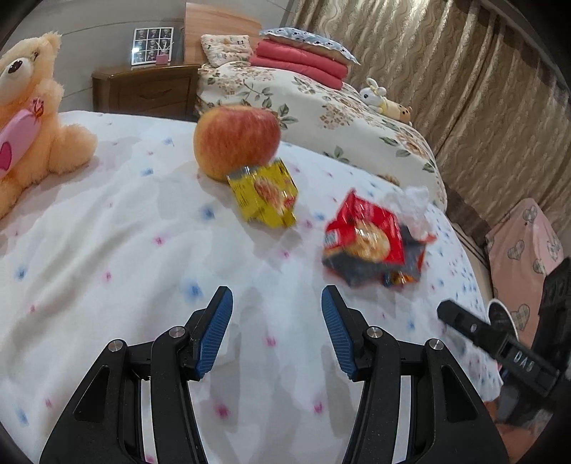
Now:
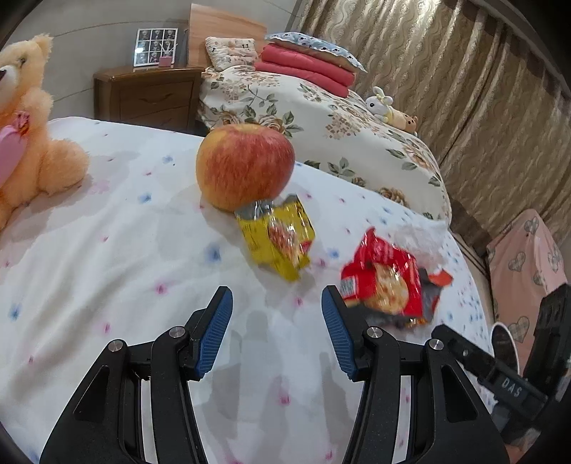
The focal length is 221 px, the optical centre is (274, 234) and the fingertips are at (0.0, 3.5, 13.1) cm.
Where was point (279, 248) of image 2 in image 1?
[264, 200]
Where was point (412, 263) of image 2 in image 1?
[392, 218]
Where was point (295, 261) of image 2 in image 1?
[280, 213]
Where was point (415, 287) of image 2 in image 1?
[397, 240]
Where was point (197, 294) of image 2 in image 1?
[191, 245]
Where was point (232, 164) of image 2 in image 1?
[224, 134]
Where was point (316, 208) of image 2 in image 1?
[304, 181]
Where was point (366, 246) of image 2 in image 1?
[348, 206]
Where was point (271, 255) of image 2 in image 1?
[257, 206]
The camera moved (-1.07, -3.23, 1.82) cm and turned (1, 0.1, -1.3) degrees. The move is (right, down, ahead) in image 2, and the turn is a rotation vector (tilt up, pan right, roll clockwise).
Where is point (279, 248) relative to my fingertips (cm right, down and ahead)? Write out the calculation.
Match in image 1: (264, 200)
Lens distortion: small
Without the rotation = (264, 200) rotated by (-1, -0.1, 1.3) degrees = (264, 204)
Shift in y = 204 - 248 = -44 px
Pixels from centre = 204 - 234 = -30 px
Depth = (focal length * move down - pixels from centre * move ahead) / shift = (221 * (-3.23) - (-30) * 1.82) / (-44) = (-713.83 - (-54.6)) / (-44) = -659.23 / (-44) = 15.0 cm
Right of the camera = (x - centre x) * depth / focal length = (279 - 274) * 15.0 / 221 = 0.3 cm
Down from the camera = (y - centre y) * depth / focal length = (248 - 234) * 15.0 / 221 = 1.0 cm
Offset = (right, down, depth) - fingertips = (0.3, 1.0, 15.0) - (0.0, 3.5, 13.1) = (0.3, -2.5, 1.9) cm
Between the fingers? no
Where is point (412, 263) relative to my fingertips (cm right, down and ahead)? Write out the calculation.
Match in image 1: (392, 218)
Lens distortion: too large to triangulate
Estimated depth: about 16.1 cm
Right of the camera: about 11.7 cm
Down from the camera: about 2.4 cm
Offset = (right, down, depth) - fingertips = (11.7, 2.4, 16.1) - (0.0, 3.5, 13.1) = (11.7, -1.1, 3.0) cm
Between the fingers? no
